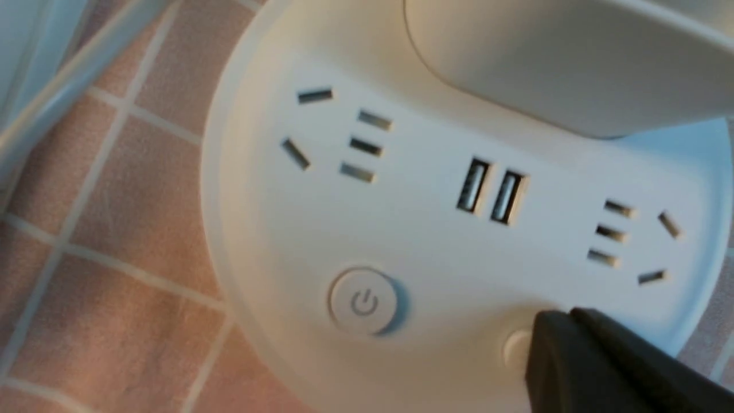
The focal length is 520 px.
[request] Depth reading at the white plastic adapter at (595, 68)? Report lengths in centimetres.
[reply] roughly 8.5 centimeters
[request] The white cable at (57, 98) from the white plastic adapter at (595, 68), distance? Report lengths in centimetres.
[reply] roughly 12.3 centimeters
